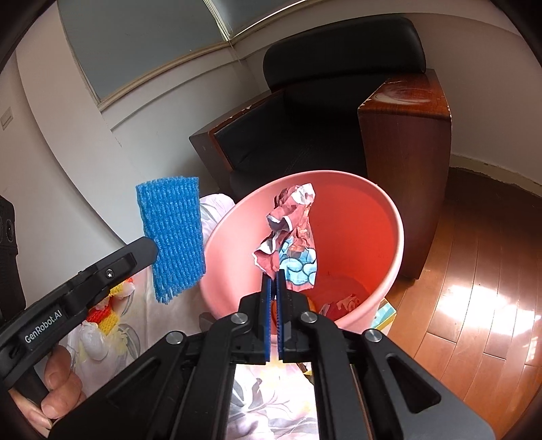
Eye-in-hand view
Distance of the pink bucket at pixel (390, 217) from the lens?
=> about 18.6cm
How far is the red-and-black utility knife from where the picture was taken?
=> I don't see any red-and-black utility knife in this image.
